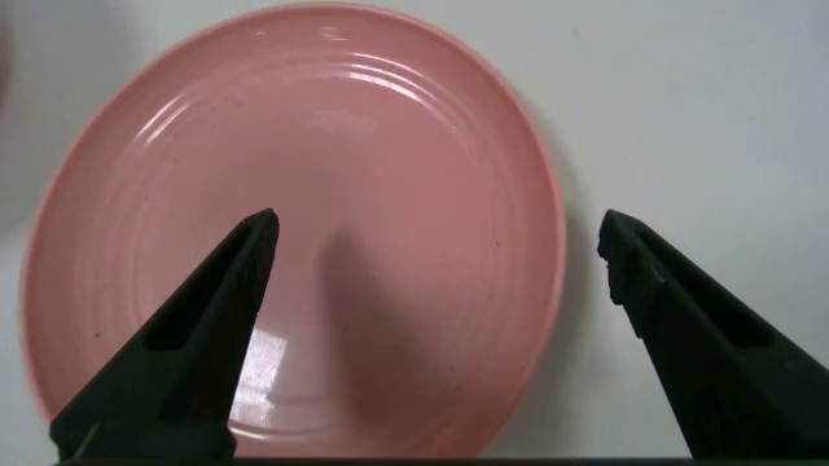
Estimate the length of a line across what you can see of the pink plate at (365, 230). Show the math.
Physical size ≈ 17.1 cm
Endpoints: (34, 230), (564, 230)
Size in the image = 564 - 34 = 530 px
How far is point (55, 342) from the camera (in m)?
0.14
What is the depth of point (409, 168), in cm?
14.4
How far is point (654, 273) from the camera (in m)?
0.09
